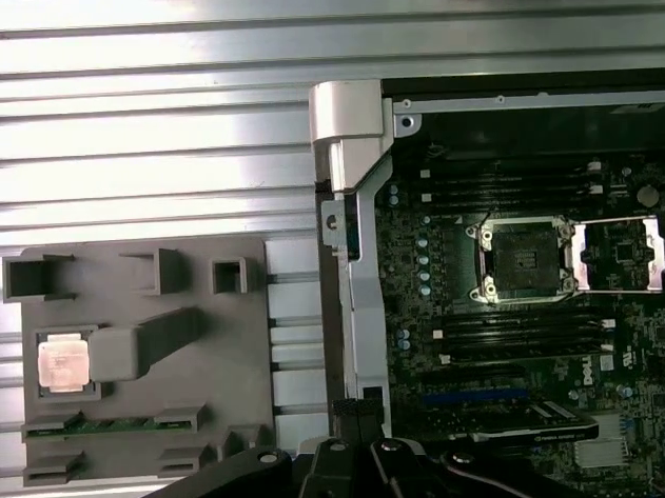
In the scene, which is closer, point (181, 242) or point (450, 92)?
point (450, 92)

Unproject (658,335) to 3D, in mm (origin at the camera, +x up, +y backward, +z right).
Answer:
(-77, -369, 290)

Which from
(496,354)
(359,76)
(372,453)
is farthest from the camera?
(359,76)

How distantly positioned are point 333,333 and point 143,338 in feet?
0.540

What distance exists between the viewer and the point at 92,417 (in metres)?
0.365

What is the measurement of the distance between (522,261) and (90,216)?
0.390m

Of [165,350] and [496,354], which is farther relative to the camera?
[496,354]

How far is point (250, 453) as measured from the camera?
106 mm

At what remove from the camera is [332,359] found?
36.2cm

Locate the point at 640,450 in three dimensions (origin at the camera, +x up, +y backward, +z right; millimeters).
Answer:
(-178, -365, 271)

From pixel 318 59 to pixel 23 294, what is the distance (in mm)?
329

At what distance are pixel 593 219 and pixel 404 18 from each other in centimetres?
25.4

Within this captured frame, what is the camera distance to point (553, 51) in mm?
396

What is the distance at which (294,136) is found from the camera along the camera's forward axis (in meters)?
0.386

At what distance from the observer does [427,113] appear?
0.715ft

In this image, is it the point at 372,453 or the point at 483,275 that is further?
the point at 483,275

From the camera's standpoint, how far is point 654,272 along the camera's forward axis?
0.324m

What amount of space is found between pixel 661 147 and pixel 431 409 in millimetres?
308

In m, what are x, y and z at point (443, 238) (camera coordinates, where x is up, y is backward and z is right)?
(0.009, -0.360, 0.095)

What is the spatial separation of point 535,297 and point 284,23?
339mm

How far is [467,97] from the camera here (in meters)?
0.218

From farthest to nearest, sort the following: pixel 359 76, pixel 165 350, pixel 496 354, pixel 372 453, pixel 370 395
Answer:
pixel 359 76 > pixel 496 354 > pixel 165 350 > pixel 370 395 > pixel 372 453

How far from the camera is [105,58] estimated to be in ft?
1.263
